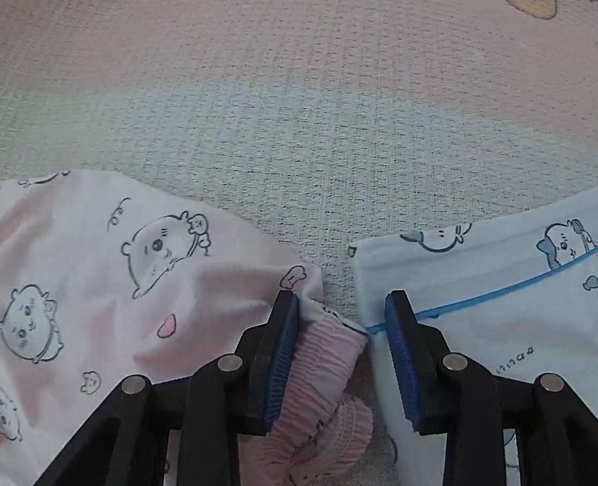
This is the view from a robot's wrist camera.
Operator: Give me the range from the camera to the spot at pixel (228, 39). I need it in cm. Round it. Just the number.
Robot: 18
Operator: The spot at pixel (285, 64) vs the spot at pixel (269, 280): is the first one farther from the camera?
Robot: Yes
Operator: Tell me the distance from the viewpoint to the spot at pixel (533, 257). I need it in cm. Round it. Just the number.
Robot: 13
Operator: I want the one farther from the camera, the spot at pixel (450, 364) or the spot at pixel (292, 125).
Robot: spot at pixel (292, 125)
Operator: Along the viewing direction, how far away is the spot at pixel (464, 230), in cm? Round it. Just the number.
Robot: 13
